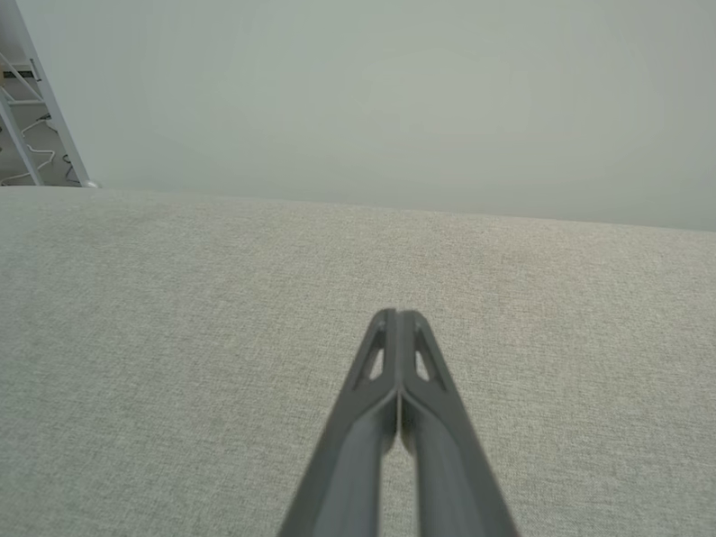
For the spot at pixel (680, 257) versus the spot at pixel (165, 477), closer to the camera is the spot at pixel (165, 477).
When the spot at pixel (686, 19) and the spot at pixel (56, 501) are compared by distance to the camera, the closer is the spot at pixel (56, 501).
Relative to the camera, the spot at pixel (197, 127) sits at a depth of 71.6 centimetres.
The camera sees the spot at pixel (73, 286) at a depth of 35.1 centimetres.
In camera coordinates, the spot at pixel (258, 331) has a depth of 29.7 centimetres.
